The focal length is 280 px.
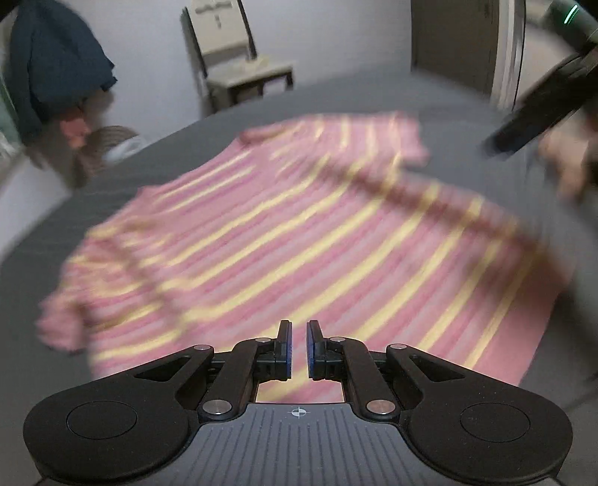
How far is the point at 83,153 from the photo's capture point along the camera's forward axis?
1.120m

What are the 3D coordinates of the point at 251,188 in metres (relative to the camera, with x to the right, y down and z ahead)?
(-0.075, -0.110, 0.415)

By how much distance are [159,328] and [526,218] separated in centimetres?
52.5

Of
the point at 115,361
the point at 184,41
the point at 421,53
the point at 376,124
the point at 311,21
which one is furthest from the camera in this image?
the point at 421,53

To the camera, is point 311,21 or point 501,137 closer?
point 501,137

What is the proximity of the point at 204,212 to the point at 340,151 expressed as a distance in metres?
0.245

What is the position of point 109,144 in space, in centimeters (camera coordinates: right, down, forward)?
(-110.3, -66.4, 123.7)

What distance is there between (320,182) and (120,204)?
375mm

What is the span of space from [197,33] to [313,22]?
0.872 metres

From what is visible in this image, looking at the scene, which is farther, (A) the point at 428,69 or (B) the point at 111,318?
(A) the point at 428,69

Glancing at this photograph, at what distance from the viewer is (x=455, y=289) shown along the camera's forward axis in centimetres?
27.1

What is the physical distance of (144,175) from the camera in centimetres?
49.8

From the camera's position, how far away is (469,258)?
11.46 inches

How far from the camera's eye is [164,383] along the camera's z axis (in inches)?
2.59

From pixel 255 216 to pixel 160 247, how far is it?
0.141 m

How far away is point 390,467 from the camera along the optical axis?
0.135ft

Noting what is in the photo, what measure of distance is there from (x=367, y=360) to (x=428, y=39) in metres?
3.052

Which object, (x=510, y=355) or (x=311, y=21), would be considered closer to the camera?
(x=510, y=355)

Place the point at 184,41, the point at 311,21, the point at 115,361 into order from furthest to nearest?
the point at 311,21, the point at 184,41, the point at 115,361

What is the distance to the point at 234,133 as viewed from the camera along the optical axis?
0.550 metres

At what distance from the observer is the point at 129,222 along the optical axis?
1.310 ft

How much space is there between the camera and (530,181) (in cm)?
37.3

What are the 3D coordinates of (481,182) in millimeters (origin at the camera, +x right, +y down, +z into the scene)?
(300, -128, 381)
